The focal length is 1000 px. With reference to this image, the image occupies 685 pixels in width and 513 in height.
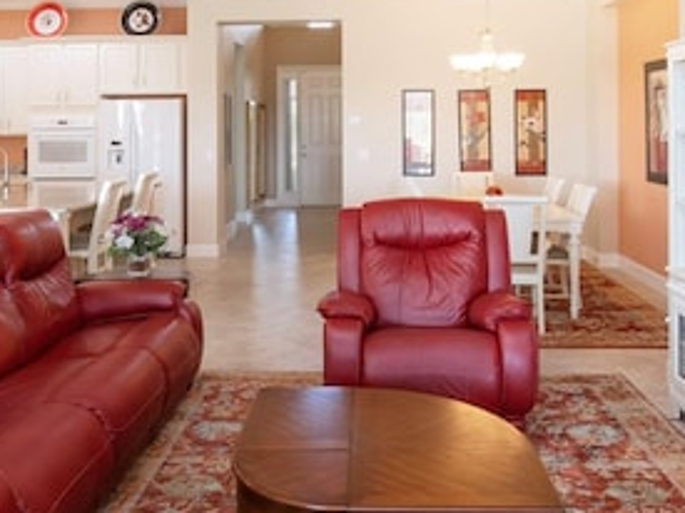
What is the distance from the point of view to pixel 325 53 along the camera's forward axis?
1726 cm

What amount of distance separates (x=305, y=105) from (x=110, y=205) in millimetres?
10433

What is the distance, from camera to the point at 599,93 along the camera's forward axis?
389 inches

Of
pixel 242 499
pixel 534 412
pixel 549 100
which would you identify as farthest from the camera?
pixel 549 100

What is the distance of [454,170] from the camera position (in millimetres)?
10221

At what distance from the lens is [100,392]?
3.33m

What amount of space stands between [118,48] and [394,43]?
294cm

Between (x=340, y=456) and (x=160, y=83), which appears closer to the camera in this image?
(x=340, y=456)

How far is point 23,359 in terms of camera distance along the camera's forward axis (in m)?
3.86

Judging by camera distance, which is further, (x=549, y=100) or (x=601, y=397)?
(x=549, y=100)

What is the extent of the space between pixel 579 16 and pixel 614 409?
620 centimetres

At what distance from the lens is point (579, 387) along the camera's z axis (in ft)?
17.2

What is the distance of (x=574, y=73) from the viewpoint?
10.1 metres

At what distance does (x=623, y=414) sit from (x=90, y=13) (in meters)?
8.23

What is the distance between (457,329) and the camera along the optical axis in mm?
4563

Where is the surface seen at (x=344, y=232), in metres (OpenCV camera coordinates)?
(0.01, -0.11, 4.93)

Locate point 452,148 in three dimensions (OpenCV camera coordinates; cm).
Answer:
(109, -108, 1020)

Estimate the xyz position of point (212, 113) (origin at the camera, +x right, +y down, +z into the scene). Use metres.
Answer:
(-1.36, -1.49, 10.43)

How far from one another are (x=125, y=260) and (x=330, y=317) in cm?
256

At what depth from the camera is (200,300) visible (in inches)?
316

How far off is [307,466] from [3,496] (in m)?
0.77

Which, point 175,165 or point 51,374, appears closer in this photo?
point 51,374

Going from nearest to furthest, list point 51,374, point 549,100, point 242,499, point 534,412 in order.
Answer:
point 242,499, point 51,374, point 534,412, point 549,100
